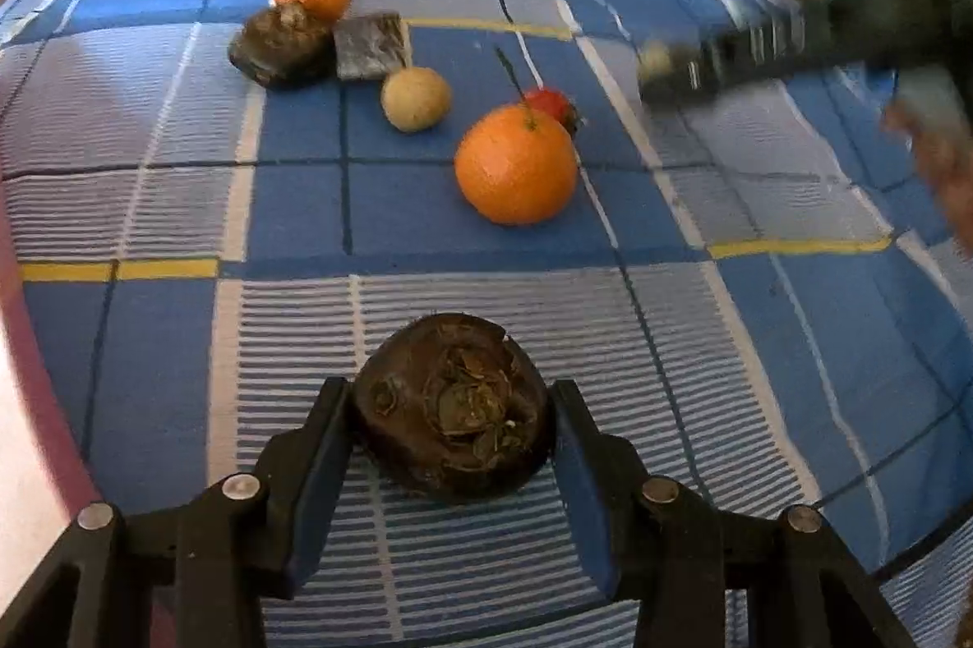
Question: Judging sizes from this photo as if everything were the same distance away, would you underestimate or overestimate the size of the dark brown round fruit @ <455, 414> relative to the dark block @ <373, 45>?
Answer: overestimate

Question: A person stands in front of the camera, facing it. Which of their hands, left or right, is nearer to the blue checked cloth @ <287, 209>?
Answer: right

